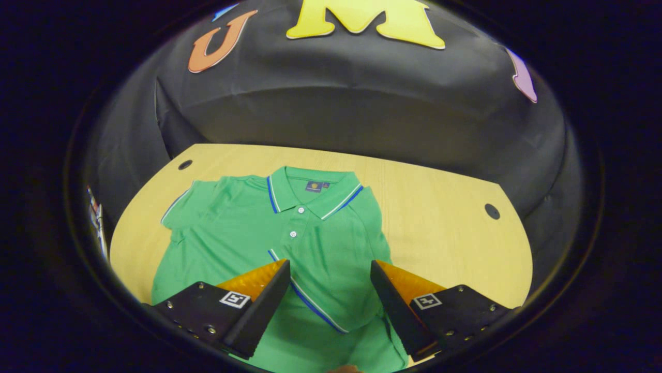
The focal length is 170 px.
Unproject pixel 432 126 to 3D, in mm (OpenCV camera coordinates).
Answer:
(232, -170, 304)

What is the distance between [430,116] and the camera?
289mm

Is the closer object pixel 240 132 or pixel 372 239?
pixel 372 239

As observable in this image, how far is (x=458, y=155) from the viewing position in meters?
0.333

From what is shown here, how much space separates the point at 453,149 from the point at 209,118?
0.727 m

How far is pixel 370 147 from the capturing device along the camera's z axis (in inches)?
15.34

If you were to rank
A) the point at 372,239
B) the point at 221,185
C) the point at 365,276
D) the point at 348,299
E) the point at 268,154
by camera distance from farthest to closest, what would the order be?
the point at 268,154 > the point at 221,185 > the point at 372,239 > the point at 365,276 > the point at 348,299

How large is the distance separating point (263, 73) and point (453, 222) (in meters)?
0.557

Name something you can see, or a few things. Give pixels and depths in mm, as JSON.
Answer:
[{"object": "green polo shirt", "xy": [248, 233], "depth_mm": 212}, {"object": "wooden table", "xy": [439, 233], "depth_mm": 225}]

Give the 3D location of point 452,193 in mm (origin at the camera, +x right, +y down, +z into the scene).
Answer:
(271, 6, 301)

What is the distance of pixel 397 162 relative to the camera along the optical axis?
38.3 centimetres

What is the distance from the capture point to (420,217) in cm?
25.3

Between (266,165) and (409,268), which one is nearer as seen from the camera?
(409,268)

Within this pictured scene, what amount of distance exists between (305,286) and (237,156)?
401mm

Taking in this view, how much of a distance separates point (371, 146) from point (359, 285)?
341mm

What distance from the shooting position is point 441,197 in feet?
0.958

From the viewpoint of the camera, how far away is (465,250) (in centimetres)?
19.3

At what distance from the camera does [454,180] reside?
13.40 inches
